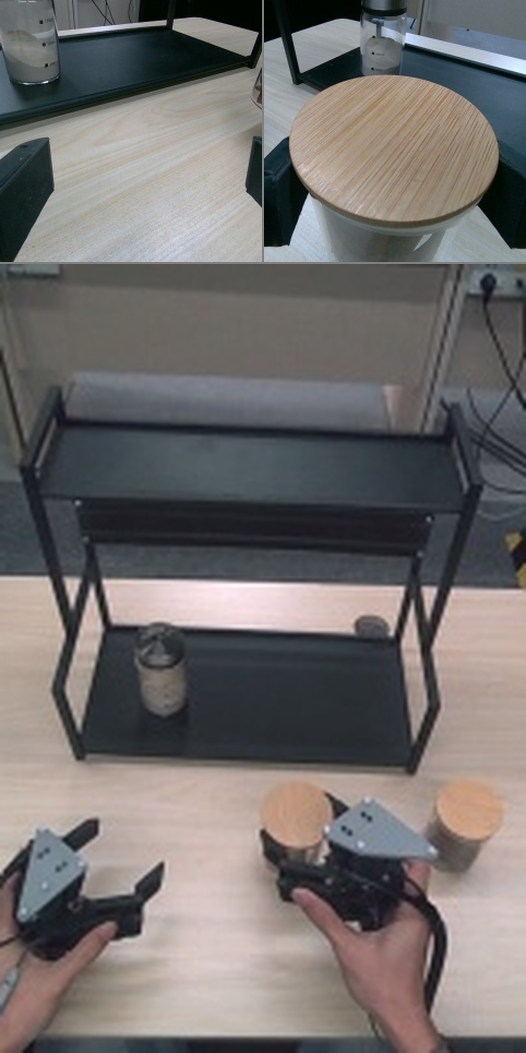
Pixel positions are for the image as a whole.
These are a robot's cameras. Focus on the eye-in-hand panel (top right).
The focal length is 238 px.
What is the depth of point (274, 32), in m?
0.96
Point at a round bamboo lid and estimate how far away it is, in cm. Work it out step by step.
Location: (394, 144)
Endpoints: (290, 151), (497, 151)
Apparent size = 497 - 290 = 207 px
Real size ≈ 5.8 cm
Depth = focal length · real size / apparent size = 238 · 5.8 / 207 = 6.7 cm
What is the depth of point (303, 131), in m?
0.07
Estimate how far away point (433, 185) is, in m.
0.06
